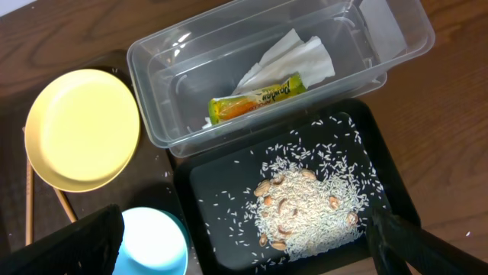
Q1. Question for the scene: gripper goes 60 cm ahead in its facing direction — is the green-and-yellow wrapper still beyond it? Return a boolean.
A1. false

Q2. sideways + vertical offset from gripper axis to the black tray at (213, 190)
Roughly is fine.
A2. left by 4 cm; down by 15 cm

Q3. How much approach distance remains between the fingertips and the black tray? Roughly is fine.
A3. 22 cm

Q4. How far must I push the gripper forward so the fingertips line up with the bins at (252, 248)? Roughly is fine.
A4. 17 cm

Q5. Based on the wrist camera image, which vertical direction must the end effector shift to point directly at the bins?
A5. down

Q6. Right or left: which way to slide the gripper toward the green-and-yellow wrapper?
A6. right

